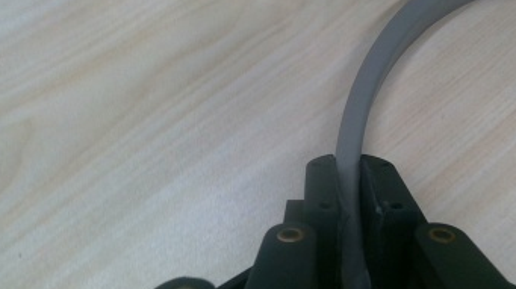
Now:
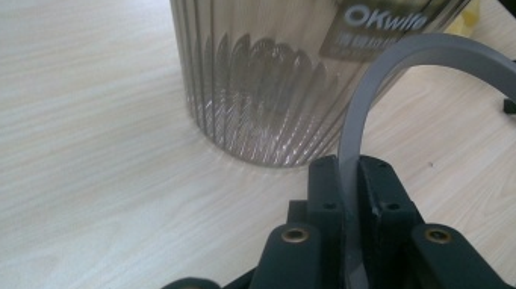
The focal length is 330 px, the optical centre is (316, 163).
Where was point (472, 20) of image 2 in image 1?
out of view
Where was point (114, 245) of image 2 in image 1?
[25, 166]
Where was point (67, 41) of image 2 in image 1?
out of view
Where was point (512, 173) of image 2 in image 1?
out of view
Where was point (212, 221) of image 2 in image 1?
[223, 98]
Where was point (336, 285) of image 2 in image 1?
on the gripper
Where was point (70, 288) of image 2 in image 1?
out of view
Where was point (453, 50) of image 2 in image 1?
out of view
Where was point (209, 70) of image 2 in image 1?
out of view
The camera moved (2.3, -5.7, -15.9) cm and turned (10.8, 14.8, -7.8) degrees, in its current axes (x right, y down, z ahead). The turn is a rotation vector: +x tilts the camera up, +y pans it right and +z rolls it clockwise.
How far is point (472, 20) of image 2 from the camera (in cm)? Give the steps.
Same point in image 1: out of view, so can't triangulate
Estimated depth ~ 45.3 cm
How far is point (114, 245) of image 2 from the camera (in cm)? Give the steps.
Same point in image 1: (25, 166)
Lens distortion: small
Without the rotation = (25, 166) rotated by (-10.8, -14.8, 7.8) degrees = (-183, 180)
Parallax in x = -183 - 114 = -297 px
Pixels from centre = -183 - 316 = -499 px
Depth = (focal length * move right - pixels from centre * move ahead) / parallax = (330 * 2.3 - (-499) * (-15.9)) / (-297) = (759 - 7934.1) / (-297) = -7175.1 / (-297) = 24.2 cm
